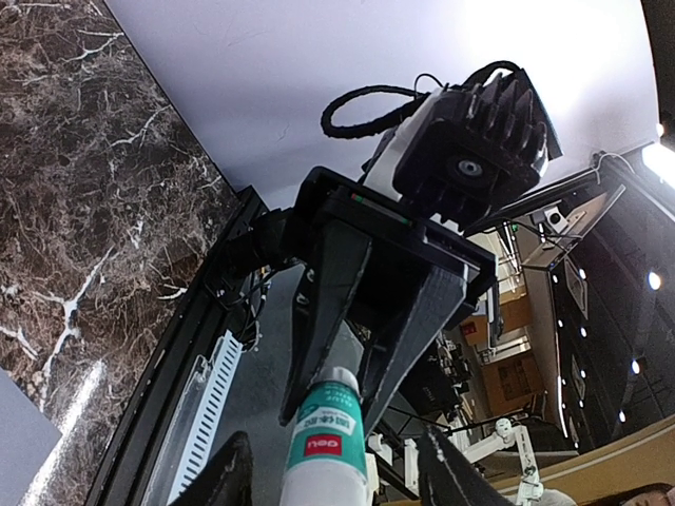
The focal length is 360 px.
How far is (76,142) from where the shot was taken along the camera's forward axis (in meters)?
0.368

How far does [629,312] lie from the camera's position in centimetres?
318.6

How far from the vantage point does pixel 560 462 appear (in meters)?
1.780

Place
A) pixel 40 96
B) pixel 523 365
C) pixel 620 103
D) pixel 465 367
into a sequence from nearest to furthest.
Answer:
1. pixel 40 96
2. pixel 620 103
3. pixel 465 367
4. pixel 523 365

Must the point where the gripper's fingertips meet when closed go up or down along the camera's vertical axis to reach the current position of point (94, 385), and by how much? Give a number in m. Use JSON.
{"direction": "down", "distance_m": 0.077}

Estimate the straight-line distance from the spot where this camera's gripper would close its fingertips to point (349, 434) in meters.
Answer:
0.005

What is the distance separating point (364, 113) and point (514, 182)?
0.607 metres

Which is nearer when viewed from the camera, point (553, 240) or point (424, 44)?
point (424, 44)

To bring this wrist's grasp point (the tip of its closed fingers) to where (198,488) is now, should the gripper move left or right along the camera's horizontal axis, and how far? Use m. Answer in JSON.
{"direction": "left", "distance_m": 0.030}

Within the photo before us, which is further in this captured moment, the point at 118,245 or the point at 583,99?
the point at 583,99

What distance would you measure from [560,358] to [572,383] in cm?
45.5

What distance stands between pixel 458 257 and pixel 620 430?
5431 millimetres

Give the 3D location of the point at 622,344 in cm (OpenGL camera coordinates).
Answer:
(361.7, -110.1, -333.8)

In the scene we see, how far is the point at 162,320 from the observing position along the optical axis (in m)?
0.416

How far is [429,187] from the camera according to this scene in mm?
115

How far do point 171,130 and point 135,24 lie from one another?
10.82 inches

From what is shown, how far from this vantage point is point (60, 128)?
1.138 feet

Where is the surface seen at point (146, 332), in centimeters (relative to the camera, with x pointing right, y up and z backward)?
(-21.6, -9.2, -38.6)

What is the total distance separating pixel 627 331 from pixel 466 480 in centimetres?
484.8

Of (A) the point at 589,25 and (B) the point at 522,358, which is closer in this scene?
(A) the point at 589,25

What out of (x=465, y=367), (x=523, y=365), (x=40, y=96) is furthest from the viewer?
(x=523, y=365)

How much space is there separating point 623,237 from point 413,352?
178.05 inches

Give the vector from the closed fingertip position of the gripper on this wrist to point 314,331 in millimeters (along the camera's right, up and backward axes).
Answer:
(-7, 26, -36)

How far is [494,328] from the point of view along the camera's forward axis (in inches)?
24.93

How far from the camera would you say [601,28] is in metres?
0.464

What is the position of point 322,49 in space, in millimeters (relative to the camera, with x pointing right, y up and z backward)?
(-12, 370, -582)

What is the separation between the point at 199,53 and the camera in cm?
59.5
